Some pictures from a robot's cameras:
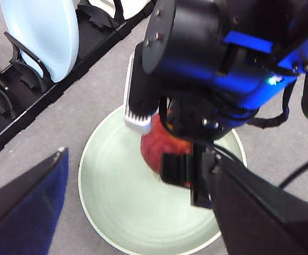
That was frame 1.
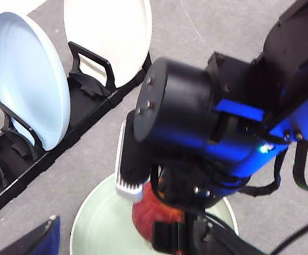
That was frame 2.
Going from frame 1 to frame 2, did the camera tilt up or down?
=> up
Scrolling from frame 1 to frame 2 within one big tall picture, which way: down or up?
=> up
